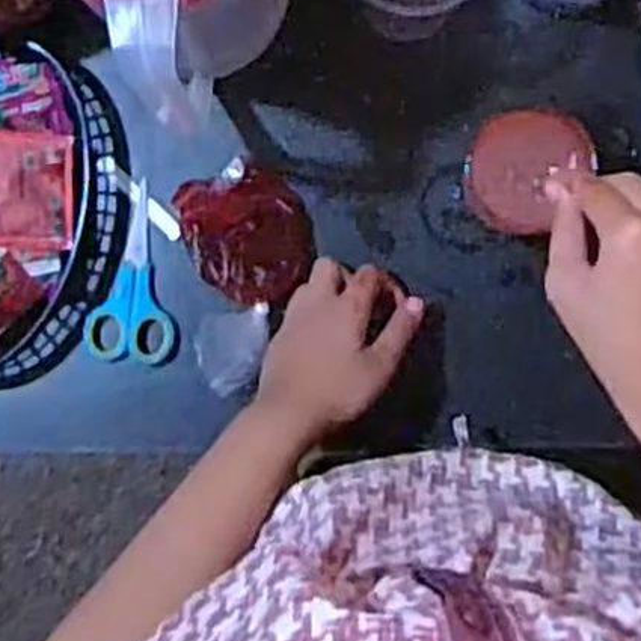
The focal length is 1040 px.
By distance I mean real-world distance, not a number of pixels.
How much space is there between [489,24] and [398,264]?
166 millimetres

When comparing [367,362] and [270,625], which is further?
[367,362]

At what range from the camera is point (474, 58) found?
2.189 feet

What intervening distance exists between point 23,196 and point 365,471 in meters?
0.27

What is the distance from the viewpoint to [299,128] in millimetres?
673

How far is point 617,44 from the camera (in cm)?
63.7

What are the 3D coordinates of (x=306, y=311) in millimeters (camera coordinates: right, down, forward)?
(-8, -6, 633)

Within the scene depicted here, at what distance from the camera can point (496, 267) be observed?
2.185ft

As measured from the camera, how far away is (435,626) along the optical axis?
34.3cm

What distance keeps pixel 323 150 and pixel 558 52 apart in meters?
0.16

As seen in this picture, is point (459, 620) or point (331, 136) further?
point (331, 136)

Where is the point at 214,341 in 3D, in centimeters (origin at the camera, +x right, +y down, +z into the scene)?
(-6.7, 1.2, 65.9)

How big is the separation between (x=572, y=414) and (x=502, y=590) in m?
0.28

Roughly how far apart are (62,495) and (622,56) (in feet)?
3.46

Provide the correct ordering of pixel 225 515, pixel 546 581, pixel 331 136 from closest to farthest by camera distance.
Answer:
pixel 546 581, pixel 225 515, pixel 331 136

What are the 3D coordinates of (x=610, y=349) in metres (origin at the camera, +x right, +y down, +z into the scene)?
(0.131, 0.012, 0.482)

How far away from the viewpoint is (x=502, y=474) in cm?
54.7

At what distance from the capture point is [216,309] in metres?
0.66

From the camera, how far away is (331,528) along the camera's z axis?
0.49 m

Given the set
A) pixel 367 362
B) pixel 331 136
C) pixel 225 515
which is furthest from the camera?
pixel 331 136

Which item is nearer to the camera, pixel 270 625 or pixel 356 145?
pixel 270 625

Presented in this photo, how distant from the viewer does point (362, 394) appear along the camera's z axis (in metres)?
0.60

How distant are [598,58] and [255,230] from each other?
0.24m
